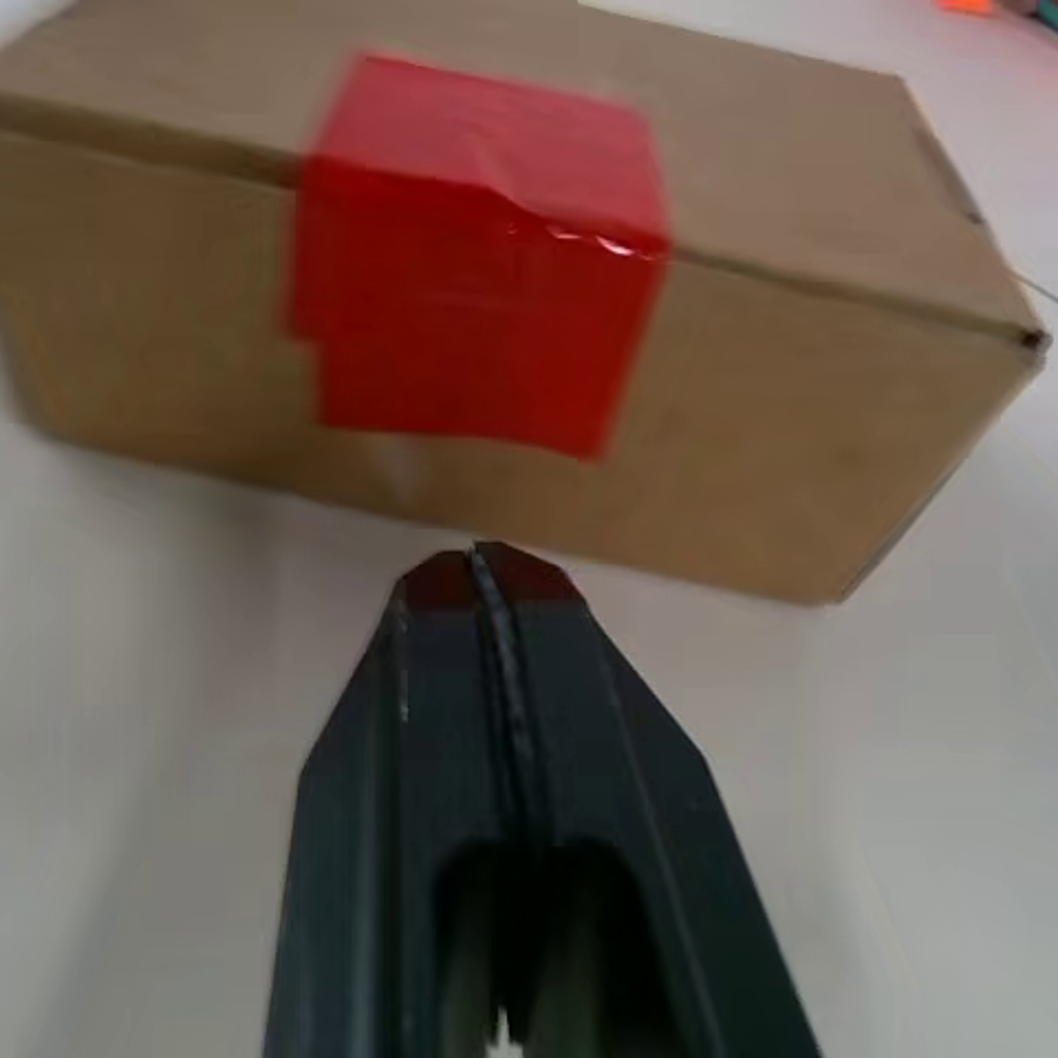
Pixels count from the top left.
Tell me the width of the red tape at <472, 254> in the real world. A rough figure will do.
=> Something like 0.05 m.
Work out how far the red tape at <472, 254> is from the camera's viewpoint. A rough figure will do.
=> Close to 0.11 m.
